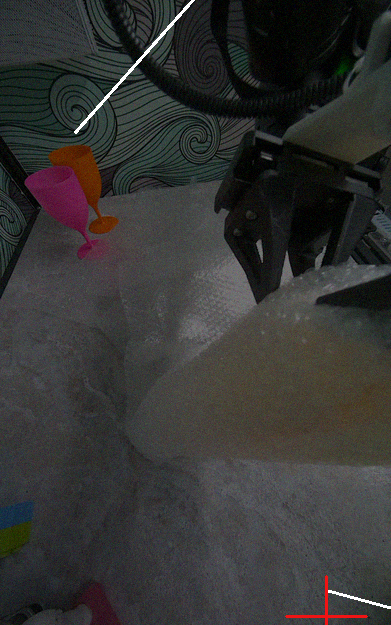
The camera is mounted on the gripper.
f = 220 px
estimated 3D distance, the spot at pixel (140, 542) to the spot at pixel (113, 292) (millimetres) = 380
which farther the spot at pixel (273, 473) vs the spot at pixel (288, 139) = spot at pixel (273, 473)
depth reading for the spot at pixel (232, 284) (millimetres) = 431
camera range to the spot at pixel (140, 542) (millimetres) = 245
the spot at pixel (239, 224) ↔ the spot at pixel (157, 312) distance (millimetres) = 268
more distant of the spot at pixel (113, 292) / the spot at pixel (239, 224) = spot at pixel (113, 292)
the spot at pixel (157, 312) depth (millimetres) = 410
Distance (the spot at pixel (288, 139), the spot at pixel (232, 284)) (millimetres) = 295
